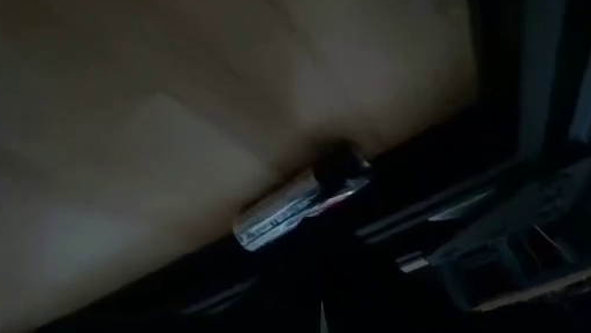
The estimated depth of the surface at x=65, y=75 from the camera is 0.07 m.
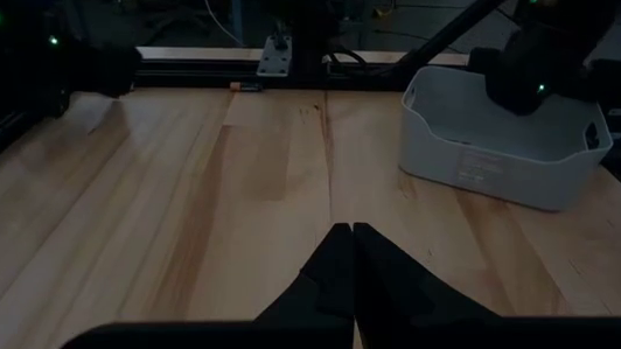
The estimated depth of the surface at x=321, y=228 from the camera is 0.36 m.
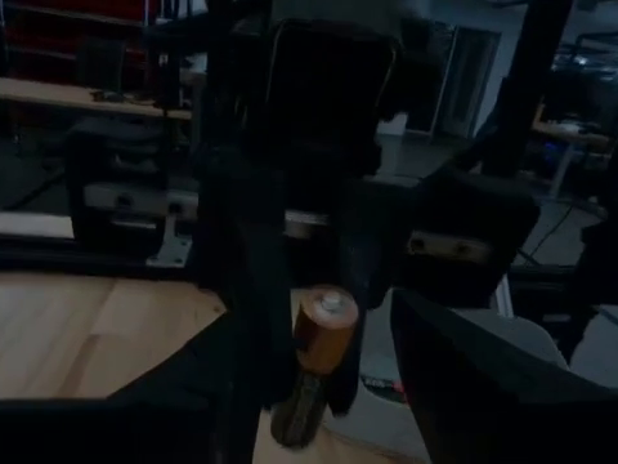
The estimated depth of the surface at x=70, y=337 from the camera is 0.41 m.
